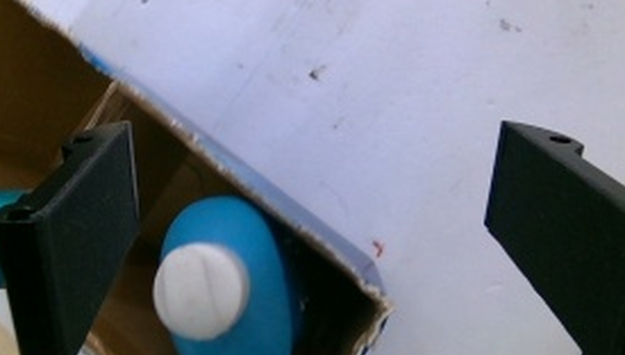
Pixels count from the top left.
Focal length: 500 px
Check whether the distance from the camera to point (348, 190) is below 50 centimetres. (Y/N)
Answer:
Y
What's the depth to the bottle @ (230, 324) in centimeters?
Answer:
17.4 centimetres
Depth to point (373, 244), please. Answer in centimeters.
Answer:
36.4 centimetres
